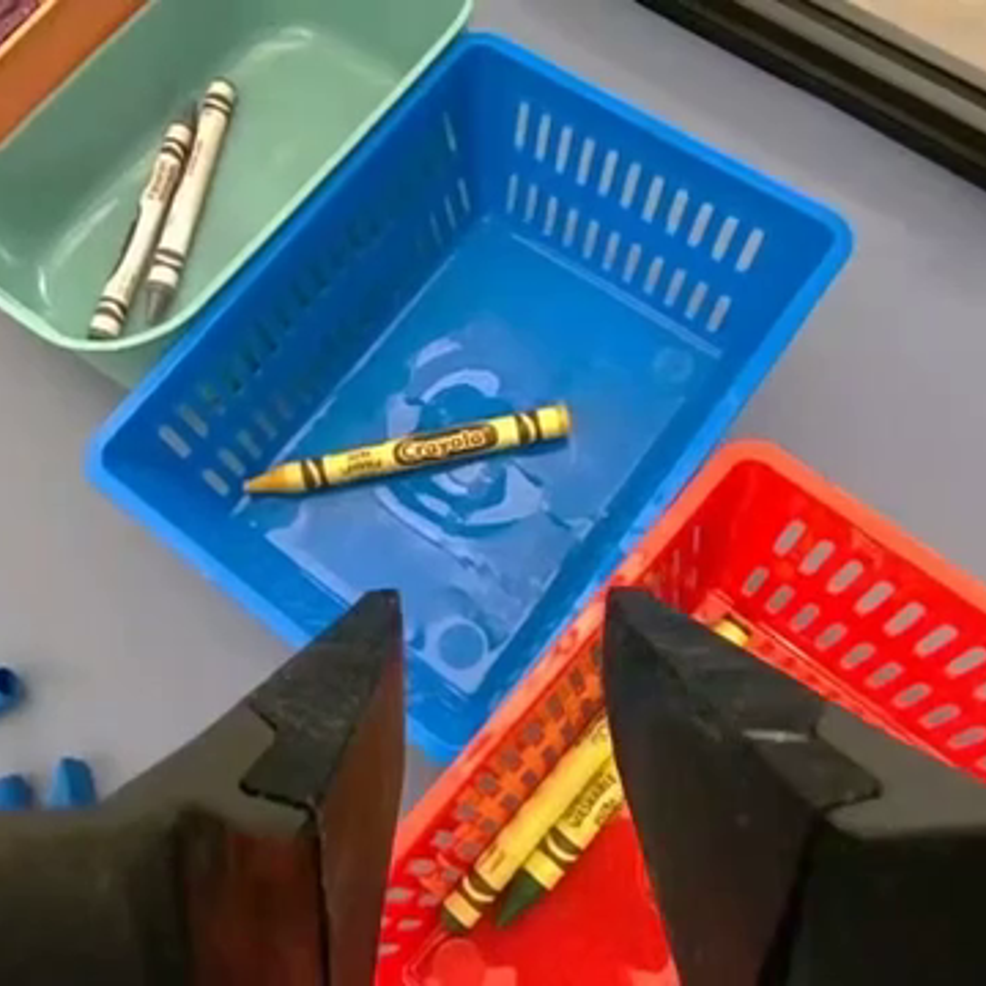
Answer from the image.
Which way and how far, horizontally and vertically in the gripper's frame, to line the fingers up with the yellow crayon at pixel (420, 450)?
Left by 0.4 inches, down by 0.8 inches.

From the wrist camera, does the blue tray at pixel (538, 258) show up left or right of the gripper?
Right.

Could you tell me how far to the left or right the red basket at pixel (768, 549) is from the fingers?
Right by 2.7 inches.

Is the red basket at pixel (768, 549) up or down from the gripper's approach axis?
Down.

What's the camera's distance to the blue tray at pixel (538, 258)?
10.7 inches.

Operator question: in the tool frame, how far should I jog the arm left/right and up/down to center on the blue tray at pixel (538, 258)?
Right by 1.0 inches, up by 1.0 inches.

